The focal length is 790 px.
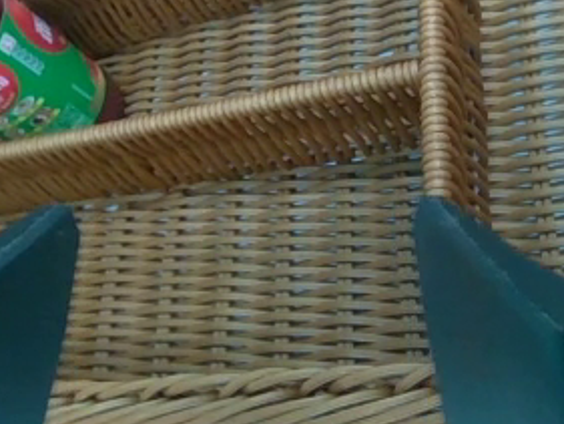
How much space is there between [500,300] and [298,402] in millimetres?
125

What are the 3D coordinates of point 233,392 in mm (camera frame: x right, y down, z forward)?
(-14, 50, 229)

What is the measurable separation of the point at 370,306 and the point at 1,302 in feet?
0.591

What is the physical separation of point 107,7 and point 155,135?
10.4cm

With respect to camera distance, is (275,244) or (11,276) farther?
(275,244)

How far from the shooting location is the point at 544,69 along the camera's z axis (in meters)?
0.271

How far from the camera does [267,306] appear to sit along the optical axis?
29.5cm

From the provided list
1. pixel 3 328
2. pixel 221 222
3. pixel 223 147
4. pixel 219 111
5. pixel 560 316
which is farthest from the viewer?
pixel 221 222

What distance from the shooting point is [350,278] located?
28.3cm

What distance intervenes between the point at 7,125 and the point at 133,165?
62mm

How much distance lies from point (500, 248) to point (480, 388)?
0.065ft

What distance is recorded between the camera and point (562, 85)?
0.872 feet

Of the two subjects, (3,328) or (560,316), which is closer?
(560,316)

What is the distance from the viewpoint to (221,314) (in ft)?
0.992

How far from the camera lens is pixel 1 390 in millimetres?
112

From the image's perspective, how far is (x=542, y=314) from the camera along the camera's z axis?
9.0 centimetres

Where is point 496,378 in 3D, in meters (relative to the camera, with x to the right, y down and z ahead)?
(0.027, 0.021, 0.103)

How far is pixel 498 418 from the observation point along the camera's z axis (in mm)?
103

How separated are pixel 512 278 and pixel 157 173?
23.1 cm

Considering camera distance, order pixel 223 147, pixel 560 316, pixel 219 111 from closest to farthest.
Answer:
pixel 560 316, pixel 219 111, pixel 223 147

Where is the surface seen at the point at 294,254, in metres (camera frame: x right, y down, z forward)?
(0.004, 0.015, 0.297)

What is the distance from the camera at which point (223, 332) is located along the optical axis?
30.0 centimetres

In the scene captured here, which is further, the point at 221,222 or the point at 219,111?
the point at 221,222
